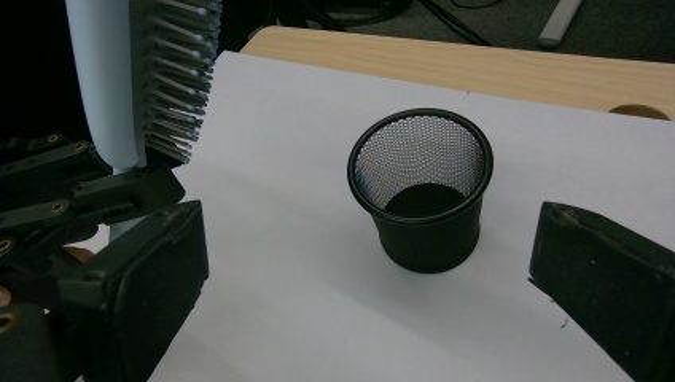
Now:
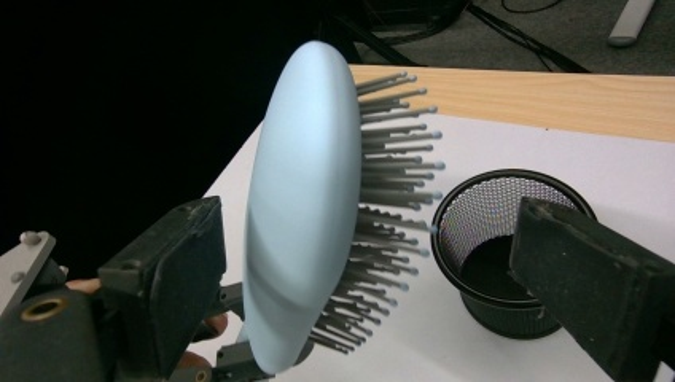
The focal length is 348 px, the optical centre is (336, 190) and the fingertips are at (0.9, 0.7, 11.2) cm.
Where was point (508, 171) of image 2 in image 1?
[426, 109]
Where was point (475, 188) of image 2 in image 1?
[392, 126]
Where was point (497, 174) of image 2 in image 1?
[416, 112]
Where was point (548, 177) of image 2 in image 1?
[462, 118]
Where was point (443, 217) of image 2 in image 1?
[360, 151]
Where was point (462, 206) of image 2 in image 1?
[381, 144]
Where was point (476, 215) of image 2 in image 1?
[396, 157]
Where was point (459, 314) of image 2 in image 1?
[376, 253]
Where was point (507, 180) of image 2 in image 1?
[424, 119]
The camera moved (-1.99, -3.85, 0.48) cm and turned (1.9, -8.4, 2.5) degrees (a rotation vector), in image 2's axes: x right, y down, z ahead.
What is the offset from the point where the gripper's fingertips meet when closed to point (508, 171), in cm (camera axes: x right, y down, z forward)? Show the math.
Match in image 1: (426, 109)
Lens distortion: small
Corrected for the turn = (426, 109) rotated by (-1.9, 8.4, -2.5) degrees = (478, 112)
Parallax in y = 112 − 171 = -59 px
Pixels from centre = 112 − 190 = -78 px
Depth = (focal length × move down − pixels from centre × move ahead) ÷ parallax = (348 × (-3.85) − (-78) × 0.48) ÷ (-59) = (-1339.8 − (-37.44)) ÷ (-59) = -1302.36 ÷ (-59) = 22.1 cm
Right of the camera = (x − centre x) × depth ÷ focal length = (508 − 336) × 22.1 ÷ 348 = 10.9 cm
Down from the camera = (y − centre y) × depth ÷ focal length = (171 − 190) × 22.1 ÷ 348 = -1.2 cm
Offset = (right, down, depth) − fingertips = (10.9, -1.2, 22.1) − (0.9, 0.7, 11.2) = (10.0, -1.9, 10.9) cm
Between the fingers? no
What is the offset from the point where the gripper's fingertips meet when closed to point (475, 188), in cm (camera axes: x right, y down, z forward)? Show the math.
Match in image 1: (392, 126)
Lens distortion: small
Corrected for the turn = (392, 126) rotated by (-1.9, 8.4, -2.5) degrees = (443, 132)
Parallax in y = 132 − 188 = -56 px
Pixels from centre = 132 − 190 = -58 px
Depth = (focal length × move down − pixels from centre × move ahead) ÷ parallax = (348 × (-3.85) − (-58) × 0.48) ÷ (-56) = (-1339.8 − (-27.84)) ÷ (-56) = -1311.96 ÷ (-56) = 23.4 cm
Right of the camera = (x − centre x) × depth ÷ focal length = (475 − 336) × 23.4 ÷ 348 = 9.3 cm
Down from the camera = (y − centre y) × depth ÷ focal length = (188 − 190) × 23.4 ÷ 348 = -0.1 cm
Offset = (right, down, depth) − fingertips = (9.3, -0.1, 23.4) − (0.9, 0.7, 11.2) = (8.4, -0.8, 12.2) cm
Between the fingers? no
